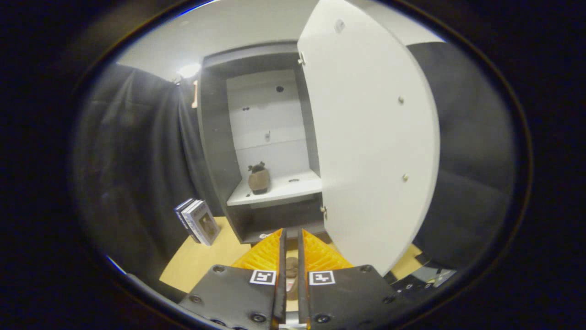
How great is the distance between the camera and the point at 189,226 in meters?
0.519

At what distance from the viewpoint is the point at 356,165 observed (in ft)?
0.805

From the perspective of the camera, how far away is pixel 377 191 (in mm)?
199

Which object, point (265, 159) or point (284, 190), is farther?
point (265, 159)

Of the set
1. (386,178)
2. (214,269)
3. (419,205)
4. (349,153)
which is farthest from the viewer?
(349,153)

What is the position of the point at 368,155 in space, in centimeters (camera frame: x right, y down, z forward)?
(10.7, -2.6, 20.4)

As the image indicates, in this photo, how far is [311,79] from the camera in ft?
1.116

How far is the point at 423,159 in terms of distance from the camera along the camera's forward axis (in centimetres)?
10.6

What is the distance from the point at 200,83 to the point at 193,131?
1.769 ft

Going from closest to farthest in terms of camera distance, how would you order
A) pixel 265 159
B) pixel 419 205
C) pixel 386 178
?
1. pixel 419 205
2. pixel 386 178
3. pixel 265 159

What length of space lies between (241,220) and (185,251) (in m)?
0.430

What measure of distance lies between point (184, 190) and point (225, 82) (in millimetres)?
780

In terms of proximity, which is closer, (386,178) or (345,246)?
(386,178)

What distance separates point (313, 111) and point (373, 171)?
0.279 m

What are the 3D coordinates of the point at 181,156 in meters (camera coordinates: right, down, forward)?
(-0.734, -0.106, 0.752)

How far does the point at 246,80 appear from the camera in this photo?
1.890 ft

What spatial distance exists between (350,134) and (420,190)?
165 mm

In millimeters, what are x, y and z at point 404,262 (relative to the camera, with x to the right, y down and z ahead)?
(424, 416, 359)

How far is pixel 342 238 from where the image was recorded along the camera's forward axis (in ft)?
1.189

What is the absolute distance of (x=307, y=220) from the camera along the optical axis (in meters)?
0.599

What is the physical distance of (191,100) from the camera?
0.702 meters

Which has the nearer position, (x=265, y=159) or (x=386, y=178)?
(x=386, y=178)

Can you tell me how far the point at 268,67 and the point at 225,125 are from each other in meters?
0.367
